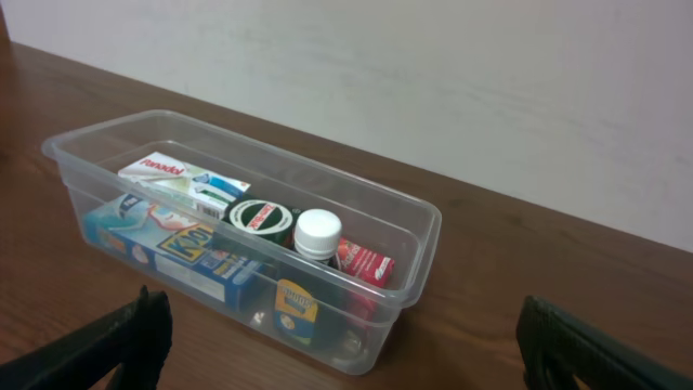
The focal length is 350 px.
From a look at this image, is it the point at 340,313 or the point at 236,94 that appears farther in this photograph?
the point at 236,94

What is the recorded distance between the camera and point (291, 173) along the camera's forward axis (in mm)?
350

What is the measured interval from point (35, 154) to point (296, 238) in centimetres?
42.4

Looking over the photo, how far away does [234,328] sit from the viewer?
0.284 metres

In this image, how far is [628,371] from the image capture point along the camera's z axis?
0.063 m

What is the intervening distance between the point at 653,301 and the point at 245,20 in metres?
0.701

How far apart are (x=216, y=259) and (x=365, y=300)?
119 mm

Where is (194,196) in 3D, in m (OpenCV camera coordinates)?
(-0.141, 0.003, 0.331)

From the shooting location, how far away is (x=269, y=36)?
23.14 inches

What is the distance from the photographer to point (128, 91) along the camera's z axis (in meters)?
0.671

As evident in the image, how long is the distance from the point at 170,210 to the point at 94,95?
53.4 centimetres

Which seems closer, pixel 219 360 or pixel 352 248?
pixel 219 360

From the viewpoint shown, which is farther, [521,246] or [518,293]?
[521,246]

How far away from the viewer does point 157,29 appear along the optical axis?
65.4 centimetres

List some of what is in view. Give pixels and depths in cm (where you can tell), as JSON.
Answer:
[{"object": "blue box", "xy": [200, 259], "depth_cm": 27.1}, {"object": "container", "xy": [423, 233]}, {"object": "pale wall", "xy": [433, 65], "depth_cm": 52.7}]

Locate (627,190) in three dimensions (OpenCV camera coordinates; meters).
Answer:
(0.423, -0.005, 0.518)

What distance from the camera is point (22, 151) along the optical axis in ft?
1.457

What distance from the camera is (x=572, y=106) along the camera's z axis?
494 mm
